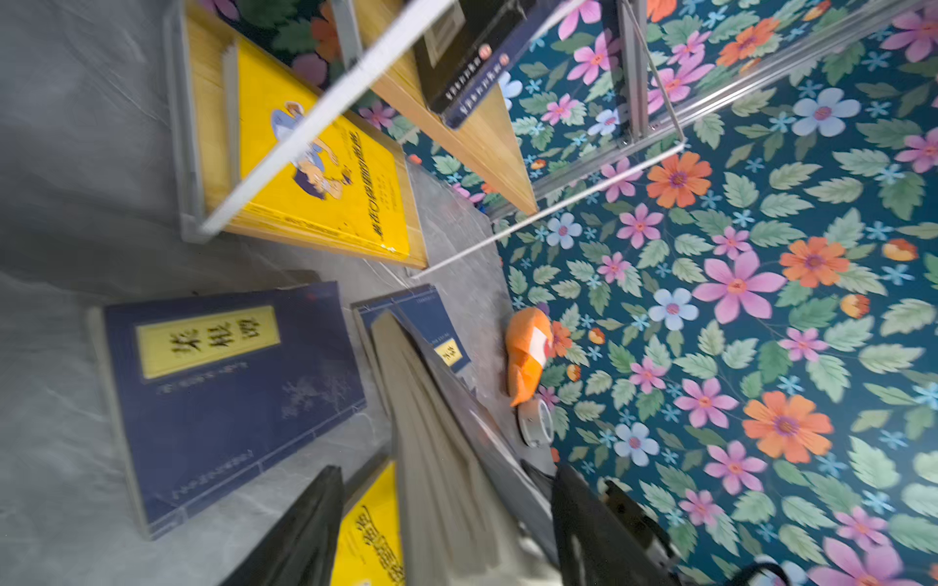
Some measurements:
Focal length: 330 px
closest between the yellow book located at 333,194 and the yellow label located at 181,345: yellow label
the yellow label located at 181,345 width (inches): 1.2
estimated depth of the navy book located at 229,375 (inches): 9.5
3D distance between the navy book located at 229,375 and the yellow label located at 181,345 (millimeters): 38
